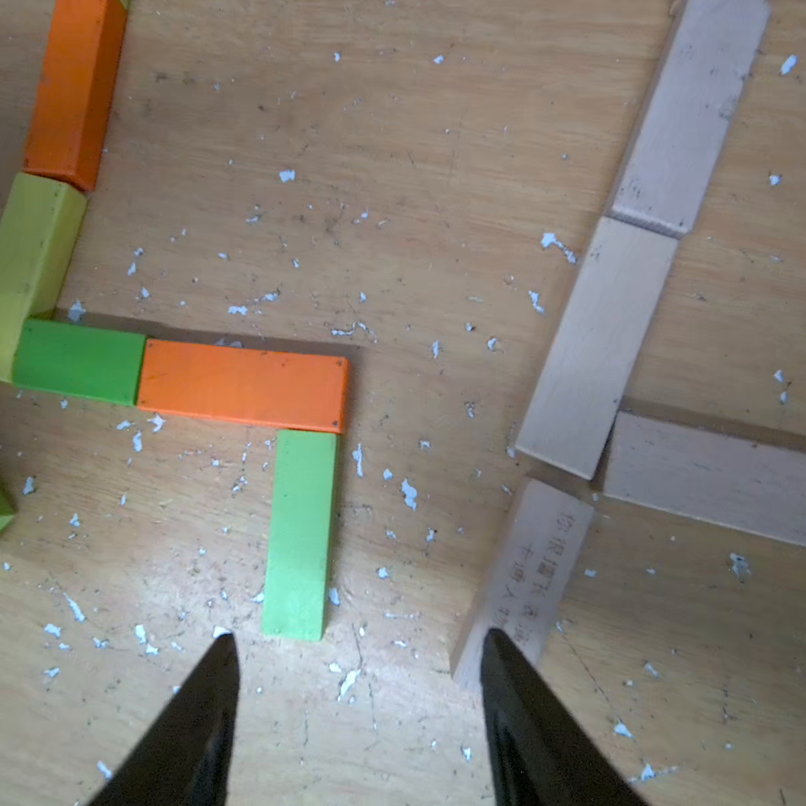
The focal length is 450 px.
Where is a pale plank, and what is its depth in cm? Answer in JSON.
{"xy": [527, 566], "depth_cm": 16.3}
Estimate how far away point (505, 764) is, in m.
0.08
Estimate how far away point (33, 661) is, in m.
0.20
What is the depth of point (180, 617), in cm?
19.4
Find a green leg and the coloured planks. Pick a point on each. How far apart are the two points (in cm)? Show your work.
Green leg: at (299, 533), depth ≈ 17.9 cm
Coloured planks: at (244, 391), depth ≈ 18.6 cm
Gap across the image ≈ 5.8 cm
Depth gap = 18.6 - 17.9 = 0.7 cm
Total distance = √(gap across the image² + depth gap²) = √(5.8² + 0.7²) = 5.8 cm
